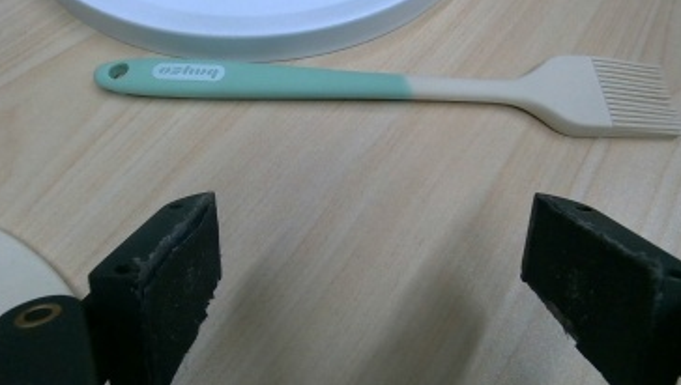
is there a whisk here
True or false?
false
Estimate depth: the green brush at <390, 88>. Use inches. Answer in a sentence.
The scene depth at the green brush at <390, 88> is 5.5 inches.
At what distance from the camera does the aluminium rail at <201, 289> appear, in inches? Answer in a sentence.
This image doesn't seem to have an aluminium rail in it.
